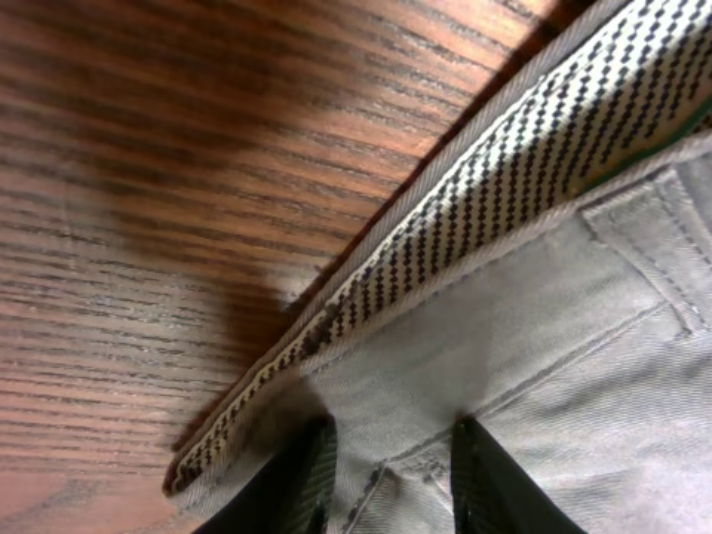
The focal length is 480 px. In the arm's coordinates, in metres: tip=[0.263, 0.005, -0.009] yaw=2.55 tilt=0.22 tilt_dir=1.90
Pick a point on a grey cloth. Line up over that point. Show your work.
Grey cloth: pixel (643, 335)
Where the gripper would land: (388, 420)
Error right in the picture ≈ 0.054 m
Error up in the picture ≈ 0.013 m
Picture right, in the arm's axes = (cos(yaw), sin(yaw)) = (cos(2.55), sin(2.55)) = (-0.830, 0.558)
Picture up, in the arm's axes = (-sin(yaw), cos(yaw)) = (-0.558, -0.830)
Move = error right * picture right + error up * picture up = 0.054 * (-0.830, 0.558) + 0.013 * (-0.558, -0.830) = (-0.052, 0.019) m
Target = tip + move = (0.263, 0.005) + (-0.052, 0.019) = (0.211, 0.024) m
Distance to move = sqrt((-0.052)^2 + 0.019^2) = 0.055 m
Lined up to begin with (within 0.02 m)? 0.055 >= 0.02, so no
